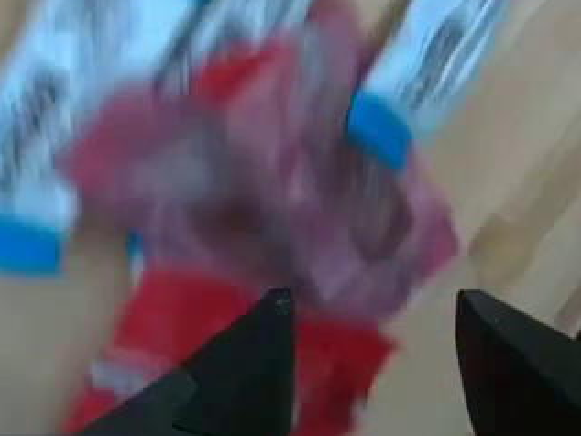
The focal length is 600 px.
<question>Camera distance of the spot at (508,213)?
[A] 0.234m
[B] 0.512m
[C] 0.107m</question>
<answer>A</answer>
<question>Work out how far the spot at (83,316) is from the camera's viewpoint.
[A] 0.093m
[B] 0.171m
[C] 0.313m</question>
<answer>B</answer>
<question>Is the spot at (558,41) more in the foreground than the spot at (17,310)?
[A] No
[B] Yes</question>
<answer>A</answer>
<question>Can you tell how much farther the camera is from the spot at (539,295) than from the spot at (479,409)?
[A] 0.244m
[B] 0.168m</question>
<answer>B</answer>
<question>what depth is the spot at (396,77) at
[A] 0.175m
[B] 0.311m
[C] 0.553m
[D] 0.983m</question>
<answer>A</answer>
